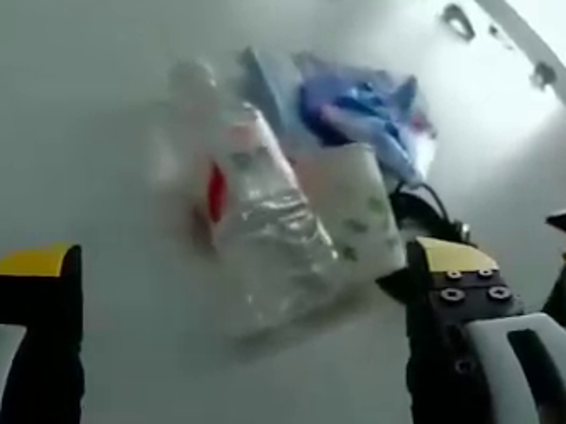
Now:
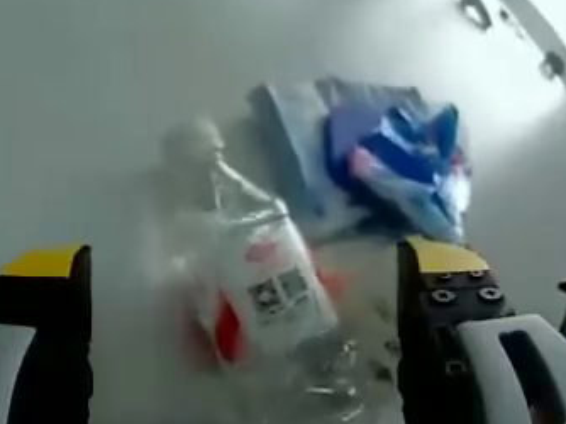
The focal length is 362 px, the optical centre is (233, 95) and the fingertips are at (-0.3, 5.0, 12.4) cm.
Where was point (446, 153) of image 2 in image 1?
[407, 112]
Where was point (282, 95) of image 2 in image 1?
[263, 60]
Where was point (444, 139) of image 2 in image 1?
[406, 103]
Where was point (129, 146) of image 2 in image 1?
[129, 96]
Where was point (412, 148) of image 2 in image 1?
[377, 108]
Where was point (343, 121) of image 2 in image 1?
[316, 87]
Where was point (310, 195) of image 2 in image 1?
[289, 136]
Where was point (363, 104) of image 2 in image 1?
[334, 76]
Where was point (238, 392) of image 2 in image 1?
[230, 278]
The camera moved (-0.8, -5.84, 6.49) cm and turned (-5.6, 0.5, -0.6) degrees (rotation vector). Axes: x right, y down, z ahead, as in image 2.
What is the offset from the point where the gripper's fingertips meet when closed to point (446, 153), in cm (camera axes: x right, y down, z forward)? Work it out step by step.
Match in image 1: (407, 112)
Lens distortion: too large to triangulate
Estimated depth ≈ 24.6 cm
Right of the camera ≈ 16.7 cm
Down from the camera ≈ 4.6 cm
Offset = (right, down, depth) − fingertips = (16.7, 4.6, 24.6) − (-0.3, 5.0, 12.4) = (17.0, -0.4, 12.2) cm
Between the fingers? no
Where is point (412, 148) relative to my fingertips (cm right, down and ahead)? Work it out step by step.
Match in image 1: (377, 108)
Lens distortion: large, but it mostly cancels out here
Without the rotation = (377, 108) rotated by (5.6, -0.5, 0.6) degrees = (374, 74)
Disparity in y = 74 − 148 = -74 px
Pixels from centre = 74 − 95 = -21 px
Depth = (focal length × move down − pixels from centre × move ahead) ÷ disparity = (362 × (-5.84) − (-21) × 6.49) ÷ (-74) = (-2114.08 − (-136.29)) ÷ (-74) = -1977.79 ÷ (-74) = 26.7 cm
Right of the camera ≈ 14.7 cm
Down from the camera ≈ 4.3 cm
Offset = (right, down, depth) − fingertips = (14.7, 4.3, 26.7) − (-0.3, 5.0, 12.4) = (15.0, -0.7, 14.3) cm
Between the fingers? no
